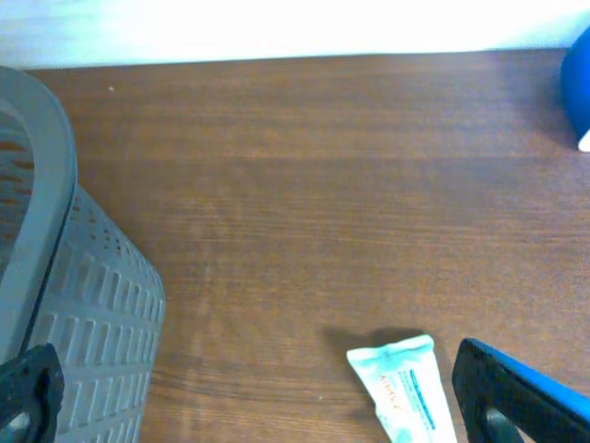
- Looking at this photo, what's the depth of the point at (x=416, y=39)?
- Roughly 20.1 inches.
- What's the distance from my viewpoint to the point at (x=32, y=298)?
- Roughly 6.0 inches.
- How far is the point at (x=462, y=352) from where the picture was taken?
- Roughly 3.7 inches.
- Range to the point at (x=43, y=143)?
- Roughly 7.0 inches.
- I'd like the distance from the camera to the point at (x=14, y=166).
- Roughly 10.3 inches.
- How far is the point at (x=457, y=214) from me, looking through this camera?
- Roughly 17.6 inches.
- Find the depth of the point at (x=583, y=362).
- Roughly 15.4 inches.
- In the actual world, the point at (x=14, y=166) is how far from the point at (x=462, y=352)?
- Roughly 11.7 inches.
